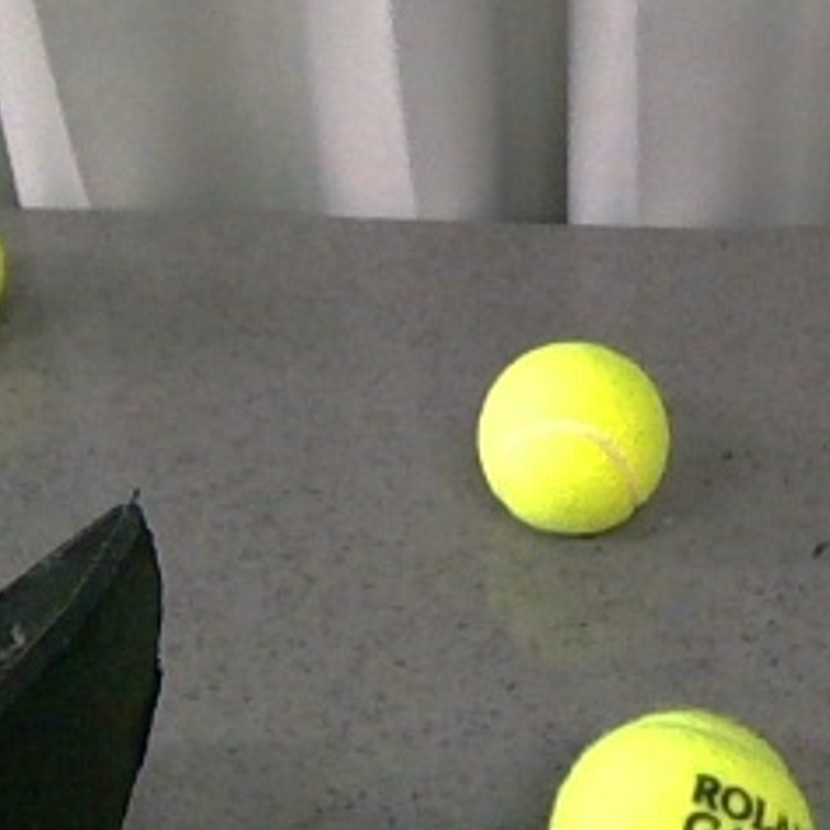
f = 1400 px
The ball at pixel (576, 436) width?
0.07 m
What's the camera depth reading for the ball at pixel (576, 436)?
0.47 m
